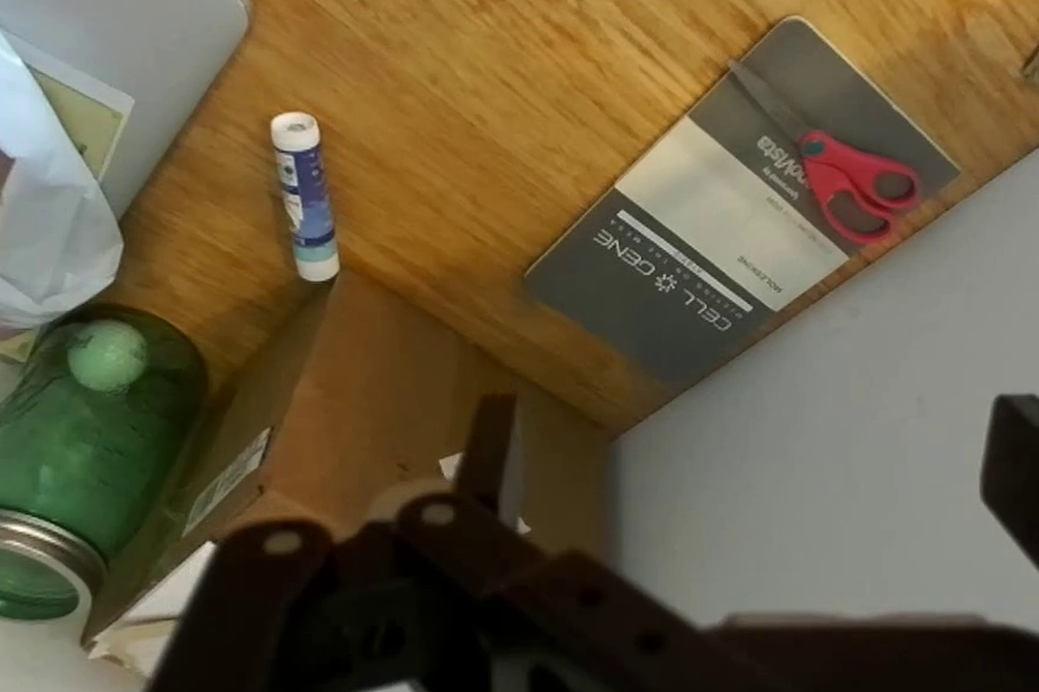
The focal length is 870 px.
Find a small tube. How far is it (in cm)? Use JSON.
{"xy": [308, 196], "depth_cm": 44.2}
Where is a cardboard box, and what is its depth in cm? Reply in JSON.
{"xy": [385, 406], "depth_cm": 44.5}
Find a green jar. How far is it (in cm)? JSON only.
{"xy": [83, 441], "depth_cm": 46.1}
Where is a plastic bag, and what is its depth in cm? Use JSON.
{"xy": [55, 180], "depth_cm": 41.0}
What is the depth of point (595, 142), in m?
0.446
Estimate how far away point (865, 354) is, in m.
0.465
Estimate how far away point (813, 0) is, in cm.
39.6
